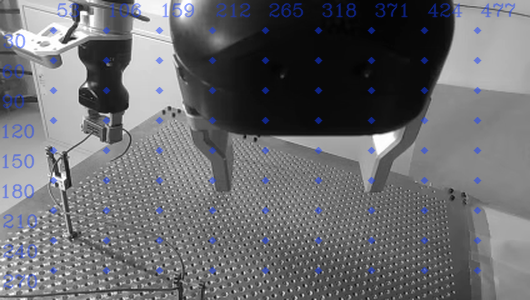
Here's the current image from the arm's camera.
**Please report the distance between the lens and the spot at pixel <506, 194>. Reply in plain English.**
Maybe 1044 mm.

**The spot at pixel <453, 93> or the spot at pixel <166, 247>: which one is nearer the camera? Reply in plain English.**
The spot at pixel <166, 247> is nearer the lens.

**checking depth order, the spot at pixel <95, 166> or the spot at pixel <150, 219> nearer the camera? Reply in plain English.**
The spot at pixel <150, 219> is closest.

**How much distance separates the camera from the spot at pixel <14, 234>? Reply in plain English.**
Close to 618 mm.

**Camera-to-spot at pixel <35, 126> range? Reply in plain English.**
Depth: 2120 mm.

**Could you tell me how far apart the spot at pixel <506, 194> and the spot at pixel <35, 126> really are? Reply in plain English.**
2239 mm

